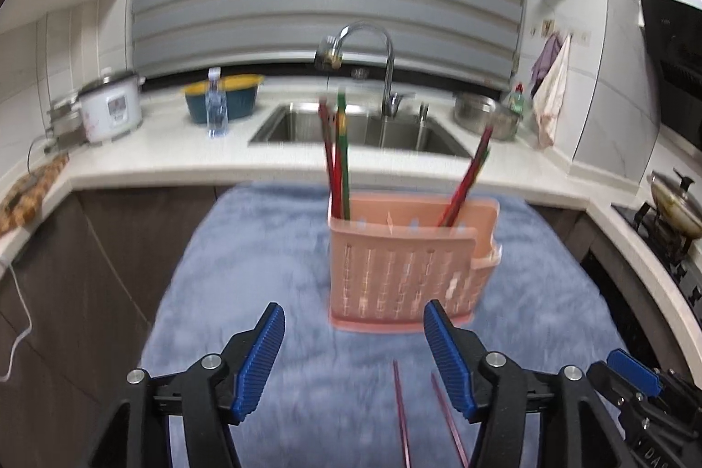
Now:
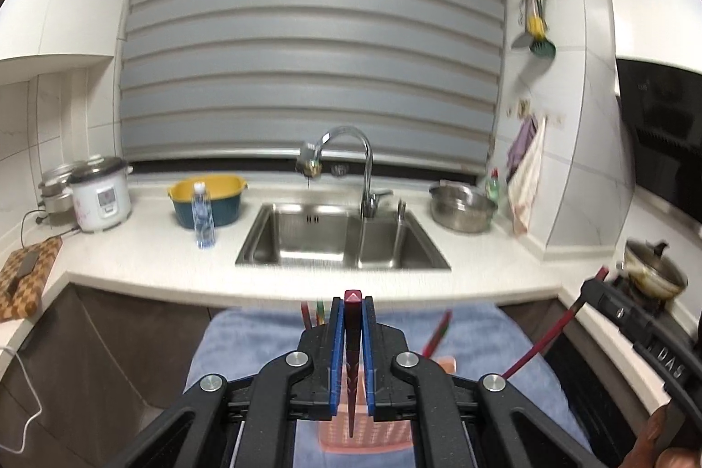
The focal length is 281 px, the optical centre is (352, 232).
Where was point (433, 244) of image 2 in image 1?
[456, 141]
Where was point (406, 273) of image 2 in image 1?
[430, 158]
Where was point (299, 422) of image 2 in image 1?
[308, 292]
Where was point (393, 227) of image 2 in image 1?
[415, 128]
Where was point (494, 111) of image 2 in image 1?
[517, 30]
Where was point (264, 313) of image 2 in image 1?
[276, 187]
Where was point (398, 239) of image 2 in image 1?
[420, 140]
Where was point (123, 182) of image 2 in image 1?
[134, 91]
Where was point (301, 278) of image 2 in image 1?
[318, 153]
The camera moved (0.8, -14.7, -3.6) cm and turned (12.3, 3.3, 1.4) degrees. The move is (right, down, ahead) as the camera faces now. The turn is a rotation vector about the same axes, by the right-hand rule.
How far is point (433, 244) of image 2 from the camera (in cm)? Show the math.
Match in image 1: (456, 141)
Lens distortion: too large to triangulate
Depth ≈ 87.0 cm
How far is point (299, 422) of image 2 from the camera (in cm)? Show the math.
Match in image 1: (308, 292)
Lens distortion: too large to triangulate
Depth ≈ 36.5 cm
